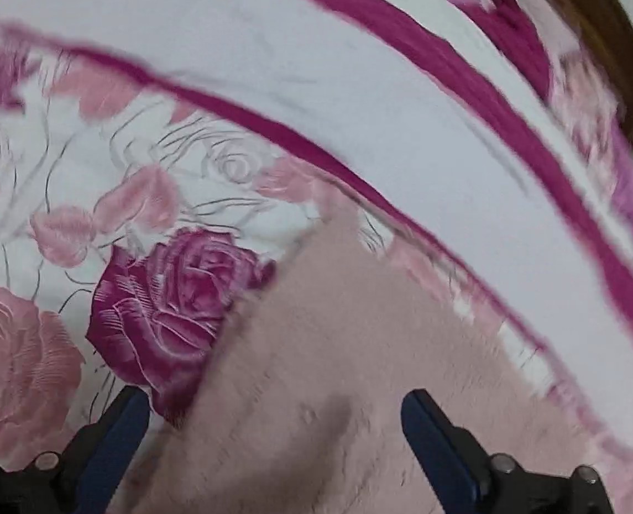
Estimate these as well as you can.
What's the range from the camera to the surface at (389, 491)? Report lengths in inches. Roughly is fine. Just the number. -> 6
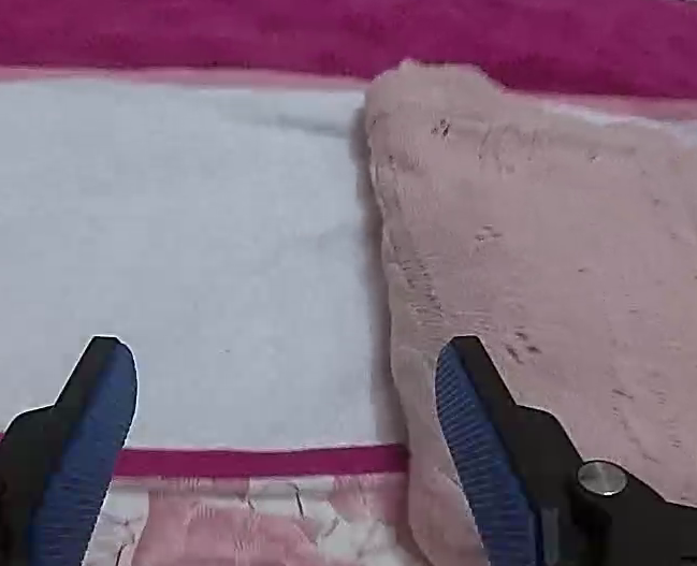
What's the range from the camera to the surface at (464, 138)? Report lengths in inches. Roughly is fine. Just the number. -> 12
